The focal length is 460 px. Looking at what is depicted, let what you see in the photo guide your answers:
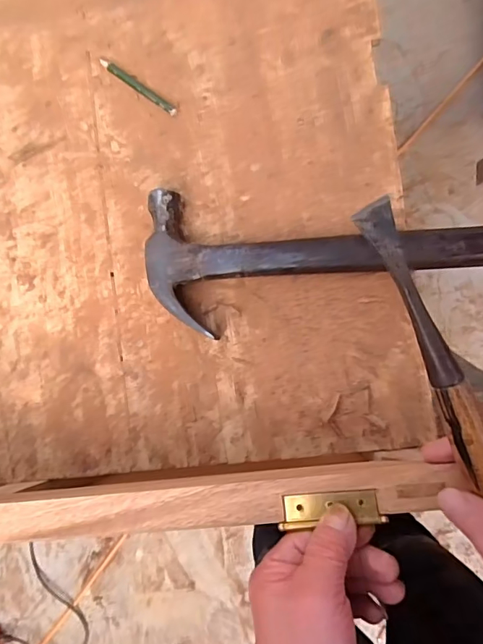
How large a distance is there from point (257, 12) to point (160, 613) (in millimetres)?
1272

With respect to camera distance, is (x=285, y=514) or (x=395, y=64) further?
(x=395, y=64)

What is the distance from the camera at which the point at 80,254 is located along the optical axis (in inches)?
17.25

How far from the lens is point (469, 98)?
3.559 feet

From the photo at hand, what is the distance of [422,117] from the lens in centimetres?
114.2

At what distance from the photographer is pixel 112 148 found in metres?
0.44

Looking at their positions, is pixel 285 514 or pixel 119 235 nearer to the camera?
pixel 285 514

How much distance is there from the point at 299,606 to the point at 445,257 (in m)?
0.27

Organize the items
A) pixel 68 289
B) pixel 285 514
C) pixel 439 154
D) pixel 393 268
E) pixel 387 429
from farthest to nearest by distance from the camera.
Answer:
1. pixel 439 154
2. pixel 68 289
3. pixel 387 429
4. pixel 285 514
5. pixel 393 268

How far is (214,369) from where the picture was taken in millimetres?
420

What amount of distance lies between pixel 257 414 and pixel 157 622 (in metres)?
1.02

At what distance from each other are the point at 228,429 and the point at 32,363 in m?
0.20

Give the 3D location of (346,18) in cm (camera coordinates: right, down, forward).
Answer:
(9.4, -27.0, 41.0)

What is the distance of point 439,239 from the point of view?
37.1cm

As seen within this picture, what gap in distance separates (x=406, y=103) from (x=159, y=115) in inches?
38.24

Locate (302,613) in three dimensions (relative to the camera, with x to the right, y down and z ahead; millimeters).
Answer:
(34, 161, 255)

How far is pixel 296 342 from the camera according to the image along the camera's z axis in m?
0.41

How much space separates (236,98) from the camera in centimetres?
42.3

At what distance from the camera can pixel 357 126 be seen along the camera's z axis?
409 millimetres

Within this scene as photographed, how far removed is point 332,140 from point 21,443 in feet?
1.33

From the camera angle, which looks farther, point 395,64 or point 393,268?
point 395,64

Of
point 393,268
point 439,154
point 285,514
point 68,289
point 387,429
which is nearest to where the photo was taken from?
point 393,268

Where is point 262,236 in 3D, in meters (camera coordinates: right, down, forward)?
(0.019, -0.078, 0.418)
